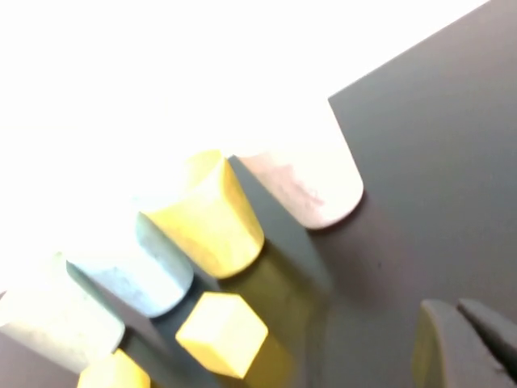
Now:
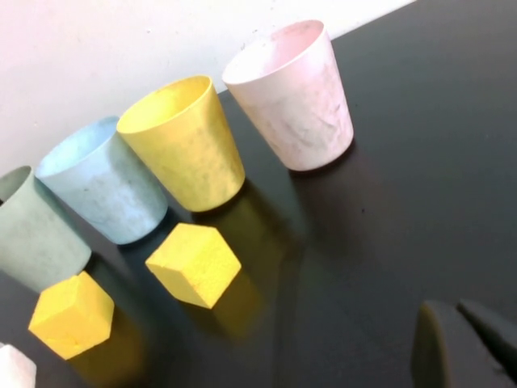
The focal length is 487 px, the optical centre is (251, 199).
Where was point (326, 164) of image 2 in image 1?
[341, 219]
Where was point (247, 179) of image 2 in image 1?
[267, 239]
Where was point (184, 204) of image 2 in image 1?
[209, 271]
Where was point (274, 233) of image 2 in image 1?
[297, 293]
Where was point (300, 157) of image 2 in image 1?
[314, 215]
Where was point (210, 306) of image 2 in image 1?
[242, 376]
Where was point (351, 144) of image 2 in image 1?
[363, 196]
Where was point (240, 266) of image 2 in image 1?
[267, 331]
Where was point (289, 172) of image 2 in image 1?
[306, 230]
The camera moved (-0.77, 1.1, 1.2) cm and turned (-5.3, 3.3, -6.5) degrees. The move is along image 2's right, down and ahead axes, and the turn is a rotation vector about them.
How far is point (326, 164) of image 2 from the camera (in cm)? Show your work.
Same point in image 1: (341, 219)
Lens distortion: small
Corrected for the turn = (341, 219) rotated by (5.3, -3.3, 6.5) degrees = (312, 182)
Parallax in y = 182 - 164 = 18 px
Pixels from centre = 182 - 199 = -17 px
Depth = (focal length × move down - pixels from centre × move ahead) / parallax = (487 × 1.1 - (-17) × 1.2) / 18 = (535.7 - (-20.4)) / 18 = 556.1 / 18 = 30.9 cm
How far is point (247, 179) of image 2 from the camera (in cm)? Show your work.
Same point in image 1: (267, 239)
Lens distortion: small
Corrected for the turn = (267, 239) rotated by (5.3, -3.3, 6.5) degrees = (237, 194)
Parallax in y = 194 - 179 = 15 px
Pixels from centre = 194 - 199 = -5 px
Depth = (focal length × move down - pixels from centre × move ahead) / parallax = (487 × 1.1 - (-5) × 1.2) / 15 = (535.7 - (-6)) / 15 = 541.7 / 15 = 36.1 cm
